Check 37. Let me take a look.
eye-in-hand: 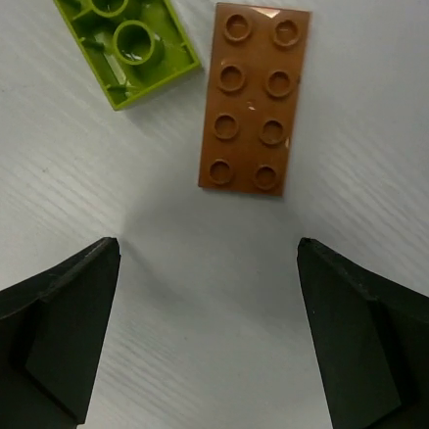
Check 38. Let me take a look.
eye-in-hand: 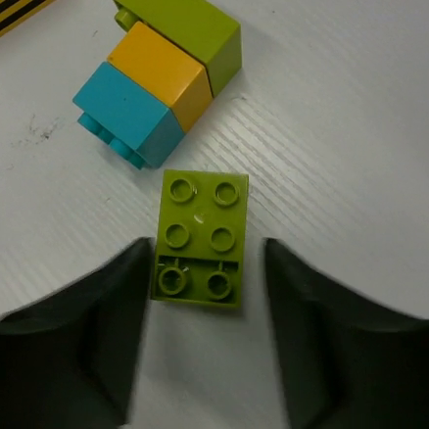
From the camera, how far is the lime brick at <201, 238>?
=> Approx. 13.5 cm.
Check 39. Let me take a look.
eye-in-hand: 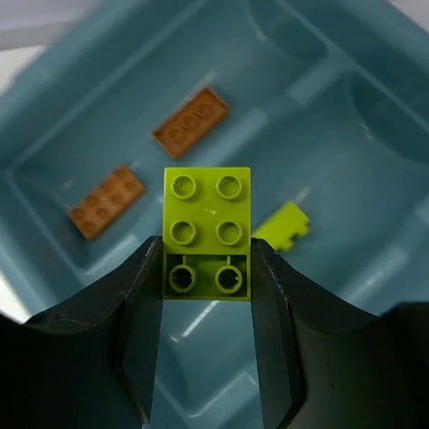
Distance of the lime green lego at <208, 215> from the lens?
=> Approx. 13.6 cm.
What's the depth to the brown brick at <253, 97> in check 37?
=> Approx. 13.4 cm.
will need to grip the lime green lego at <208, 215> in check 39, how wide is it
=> Approx. 3.1 cm.
